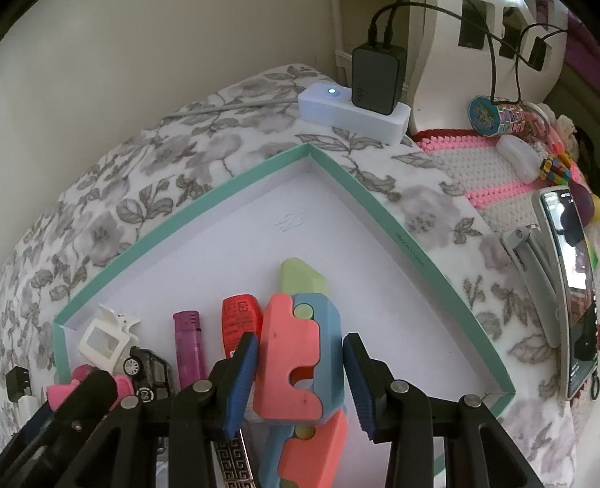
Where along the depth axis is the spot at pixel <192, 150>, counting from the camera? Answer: Somewhere near 25.9 centimeters.
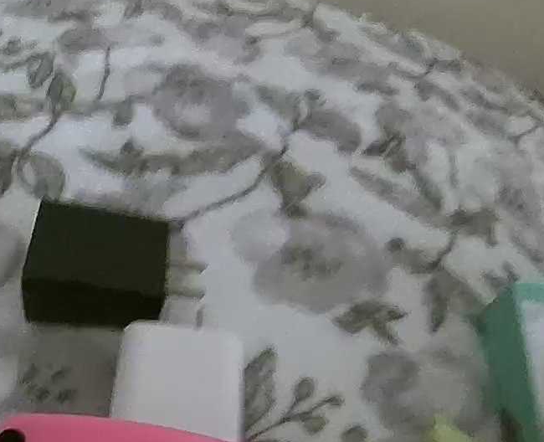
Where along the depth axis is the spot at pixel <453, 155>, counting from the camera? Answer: Somewhere near 31.8 centimeters.
